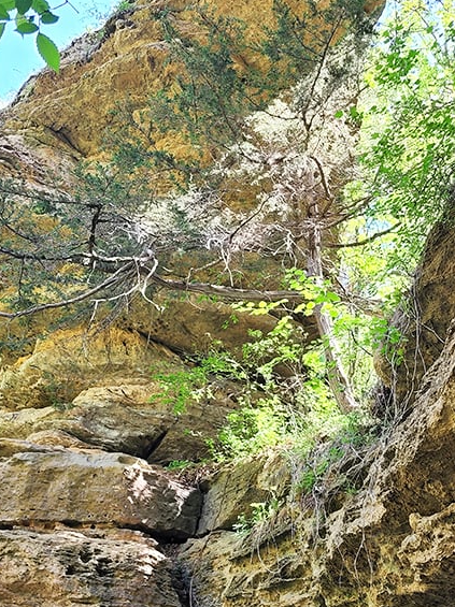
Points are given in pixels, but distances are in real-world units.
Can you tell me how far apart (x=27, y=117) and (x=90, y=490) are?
29.3 feet

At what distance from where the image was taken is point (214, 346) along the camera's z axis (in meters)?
9.06

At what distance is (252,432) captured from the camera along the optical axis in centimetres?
712

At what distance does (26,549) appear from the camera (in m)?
5.46

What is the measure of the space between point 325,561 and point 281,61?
6.89 meters

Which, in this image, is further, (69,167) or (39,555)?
(69,167)

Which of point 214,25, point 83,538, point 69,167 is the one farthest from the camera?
point 69,167

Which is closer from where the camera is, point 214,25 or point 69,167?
point 214,25

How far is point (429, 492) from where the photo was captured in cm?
269

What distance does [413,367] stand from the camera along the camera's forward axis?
11.3 ft

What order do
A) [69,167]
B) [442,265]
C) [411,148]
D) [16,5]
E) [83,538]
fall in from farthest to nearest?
[69,167] > [83,538] > [411,148] > [442,265] > [16,5]

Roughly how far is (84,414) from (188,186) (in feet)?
13.4

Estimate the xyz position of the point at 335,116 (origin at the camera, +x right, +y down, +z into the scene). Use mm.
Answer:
(1499, -2551, 6859)

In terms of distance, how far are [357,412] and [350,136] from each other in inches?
199

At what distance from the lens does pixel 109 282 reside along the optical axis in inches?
232

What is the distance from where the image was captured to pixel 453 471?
2.50 metres

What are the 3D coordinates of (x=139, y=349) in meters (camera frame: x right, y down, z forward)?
(-1.65, 0.91, 9.59)

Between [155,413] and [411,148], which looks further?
[155,413]

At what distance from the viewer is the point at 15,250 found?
22.2 ft

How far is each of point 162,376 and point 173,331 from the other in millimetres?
2067

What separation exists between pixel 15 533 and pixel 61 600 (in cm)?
98

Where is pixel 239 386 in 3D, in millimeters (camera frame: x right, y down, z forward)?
(232, 1508, 8803)

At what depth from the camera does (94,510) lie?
243 inches
